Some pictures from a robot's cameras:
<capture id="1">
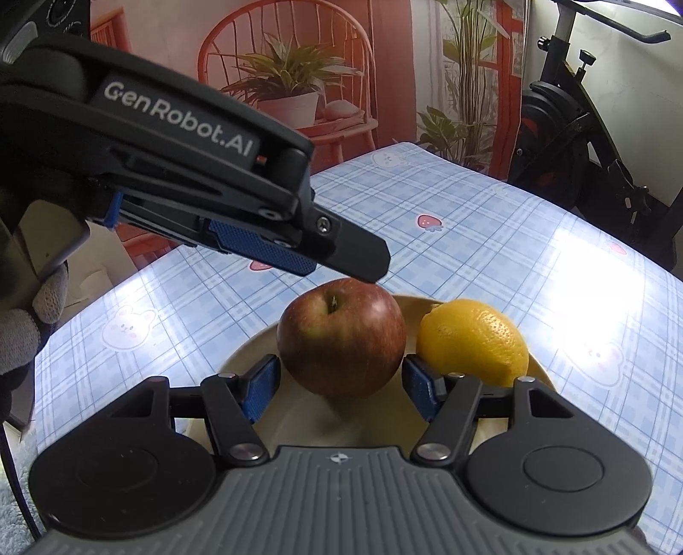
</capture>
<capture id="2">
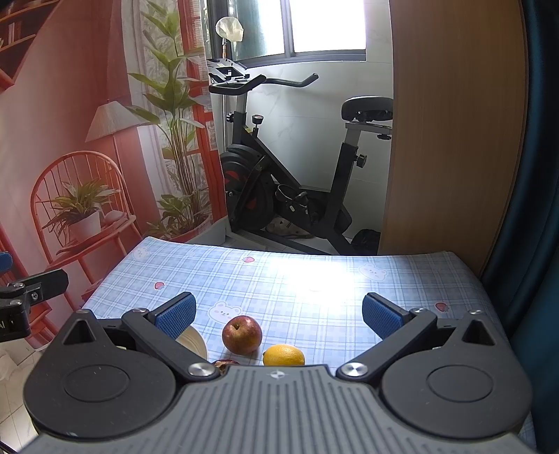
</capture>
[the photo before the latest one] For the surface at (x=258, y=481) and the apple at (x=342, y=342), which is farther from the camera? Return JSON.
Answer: {"value": "apple at (x=342, y=342)"}
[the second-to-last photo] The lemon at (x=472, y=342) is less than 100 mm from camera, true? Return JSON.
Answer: {"value": false}
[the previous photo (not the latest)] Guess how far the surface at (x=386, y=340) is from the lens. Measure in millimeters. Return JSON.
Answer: {"value_mm": 113}
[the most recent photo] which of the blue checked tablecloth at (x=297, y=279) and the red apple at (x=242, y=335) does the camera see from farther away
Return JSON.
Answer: {"value": "blue checked tablecloth"}
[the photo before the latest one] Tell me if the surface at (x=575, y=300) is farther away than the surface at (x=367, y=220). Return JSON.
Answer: {"value": false}
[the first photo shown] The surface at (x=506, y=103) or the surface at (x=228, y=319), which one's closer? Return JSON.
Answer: {"value": "surface at (x=228, y=319)"}
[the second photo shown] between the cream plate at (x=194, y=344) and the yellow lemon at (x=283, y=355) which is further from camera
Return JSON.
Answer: {"value": "cream plate"}
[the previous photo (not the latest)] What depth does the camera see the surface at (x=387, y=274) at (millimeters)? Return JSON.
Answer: {"value_mm": 252}
